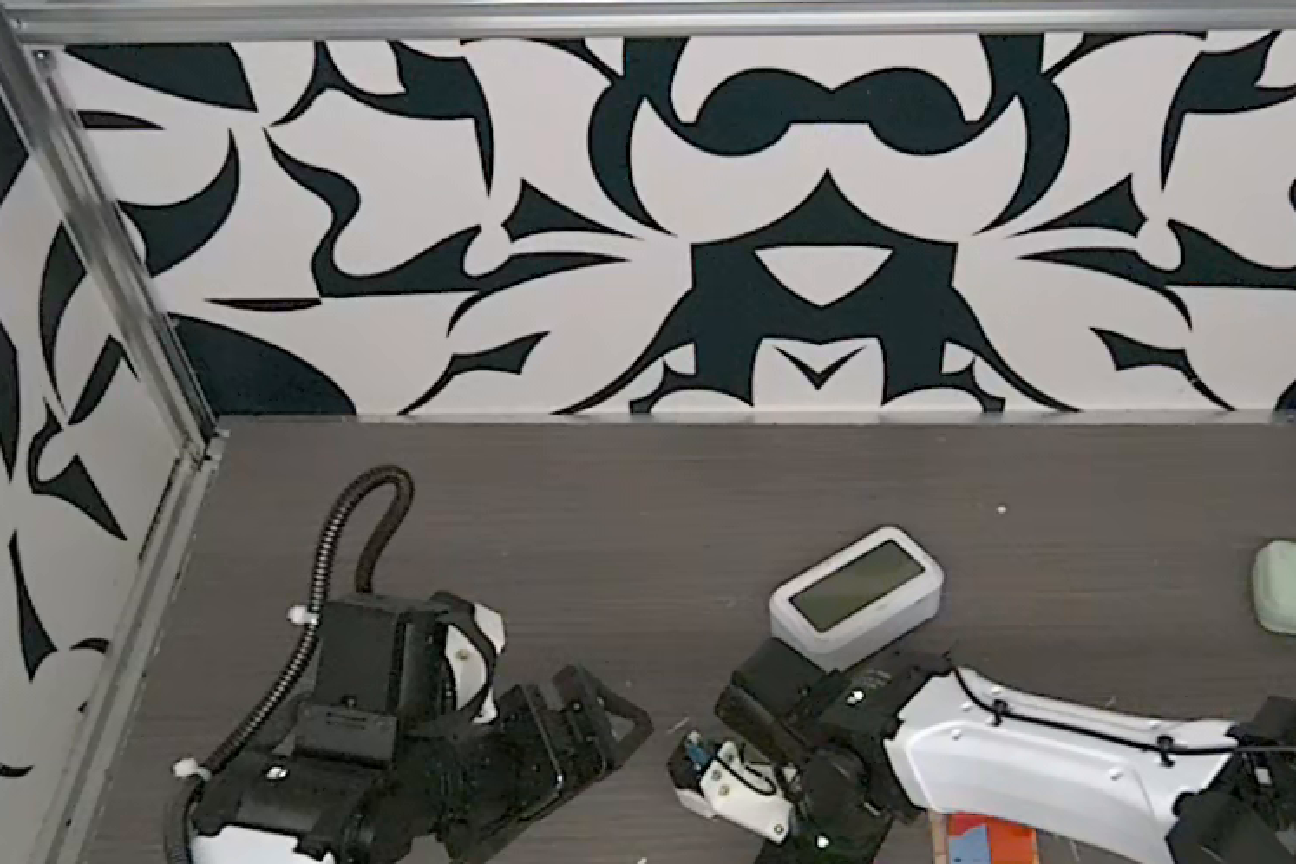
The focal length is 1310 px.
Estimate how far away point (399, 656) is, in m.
0.65
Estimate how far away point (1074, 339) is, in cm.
121.9
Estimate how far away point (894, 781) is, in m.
0.69
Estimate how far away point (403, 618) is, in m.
0.65
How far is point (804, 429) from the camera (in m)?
1.24
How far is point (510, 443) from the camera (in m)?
1.26
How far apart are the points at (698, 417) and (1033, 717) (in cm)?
69.8
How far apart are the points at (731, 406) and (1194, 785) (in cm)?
79.3
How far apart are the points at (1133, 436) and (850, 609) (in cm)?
39.3
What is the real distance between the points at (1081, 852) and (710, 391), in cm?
55.8
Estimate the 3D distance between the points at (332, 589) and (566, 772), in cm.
16.4
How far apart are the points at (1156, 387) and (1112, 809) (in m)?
0.77
